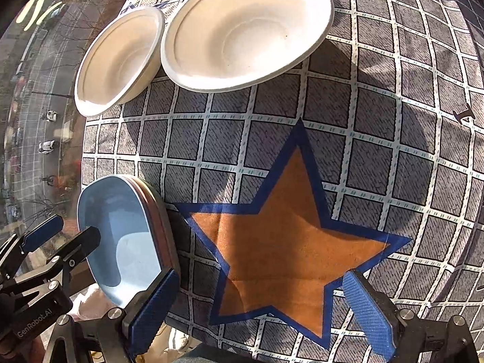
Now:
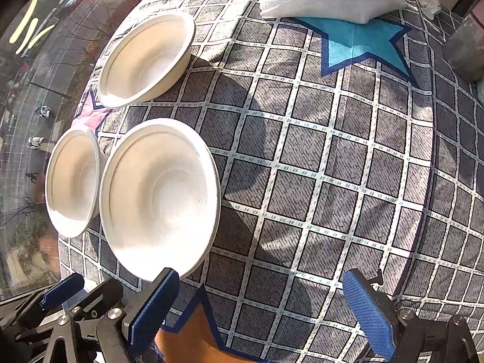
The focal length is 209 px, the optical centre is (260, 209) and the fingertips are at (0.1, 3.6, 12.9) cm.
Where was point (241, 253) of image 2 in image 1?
[343, 77]
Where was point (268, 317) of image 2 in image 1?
[384, 156]
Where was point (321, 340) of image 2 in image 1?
[442, 188]
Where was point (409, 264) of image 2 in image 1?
out of view
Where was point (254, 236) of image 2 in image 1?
[352, 62]
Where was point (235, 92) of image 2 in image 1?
out of view
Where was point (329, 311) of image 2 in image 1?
[442, 145]
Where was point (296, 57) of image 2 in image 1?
out of view
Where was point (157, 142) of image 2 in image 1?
out of view
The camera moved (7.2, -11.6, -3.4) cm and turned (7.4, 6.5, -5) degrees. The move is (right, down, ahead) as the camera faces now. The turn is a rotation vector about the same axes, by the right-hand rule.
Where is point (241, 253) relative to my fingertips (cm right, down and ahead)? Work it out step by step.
Match in image 1: (343, 77)
Lens distortion: too large to triangulate
Depth by eye ≈ 17.9 cm
Right of the camera = (x − centre x) × depth / focal length = (241 − 260) × 17.9 / 209 = -1.6 cm
Down from the camera = (y − centre y) × depth / focal length = (253 − 209) × 17.9 / 209 = 3.8 cm
From the fingertips = (right, down, depth) − fingertips = (-1.6, 3.8, 17.9) − (0.1, 3.6, 12.9) = (-1.7, 0.2, 5.0) cm
Between the fingers? no
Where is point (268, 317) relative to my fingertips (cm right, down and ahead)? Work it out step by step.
Match in image 1: (384, 156)
Lens distortion: too large to triangulate
Depth by eye ≈ 17.9 cm
Right of the camera ≈ 0.8 cm
Down from the camera ≈ 10.2 cm
From the fingertips = (right, down, depth) − fingertips = (0.8, 10.2, 17.9) − (0.1, 3.6, 12.9) = (0.7, 6.6, 5.0) cm
Between the fingers? no
